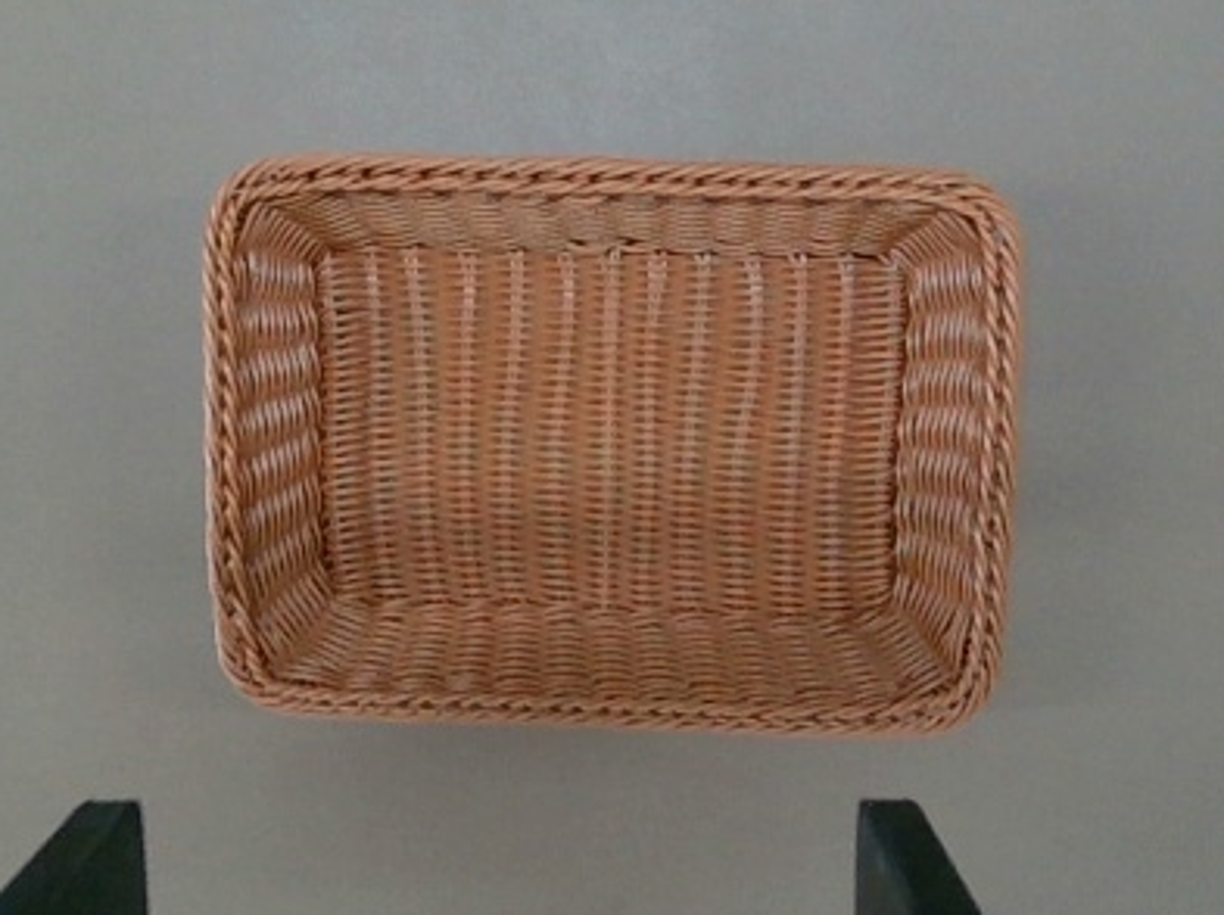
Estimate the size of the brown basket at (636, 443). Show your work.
Real span ≈ 33.7 cm
Opposite edges: (210, 431), (1010, 455)
Apparent span = √((1010 − 210)² + (455 − 431)²) = 800 px
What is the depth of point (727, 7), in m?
0.550
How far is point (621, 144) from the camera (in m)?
0.559
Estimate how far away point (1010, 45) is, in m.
0.548
